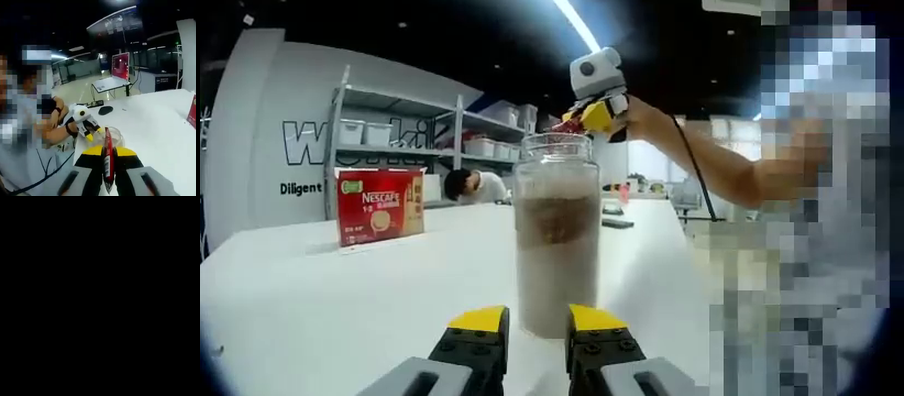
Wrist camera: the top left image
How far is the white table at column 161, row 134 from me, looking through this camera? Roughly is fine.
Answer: ~0.28 metres
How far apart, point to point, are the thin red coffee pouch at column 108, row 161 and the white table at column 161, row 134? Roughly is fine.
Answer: ~0.35 metres
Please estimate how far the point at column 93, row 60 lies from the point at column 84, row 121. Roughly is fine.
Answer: ~4.91 metres
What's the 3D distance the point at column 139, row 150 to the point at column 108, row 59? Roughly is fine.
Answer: ~4.93 metres
